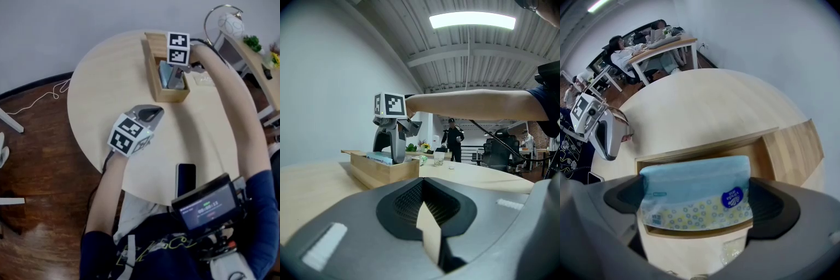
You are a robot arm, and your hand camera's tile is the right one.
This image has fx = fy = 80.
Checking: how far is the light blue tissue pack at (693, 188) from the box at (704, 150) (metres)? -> About 0.053 m apart.
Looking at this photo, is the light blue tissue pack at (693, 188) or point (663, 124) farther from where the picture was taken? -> My answer is point (663, 124).
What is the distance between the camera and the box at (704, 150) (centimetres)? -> It's about 11.1 cm away.
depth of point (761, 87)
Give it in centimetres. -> I'd say 24.1 cm.
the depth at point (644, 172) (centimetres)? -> It's about 7.6 cm away.
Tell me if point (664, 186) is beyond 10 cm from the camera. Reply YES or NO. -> NO
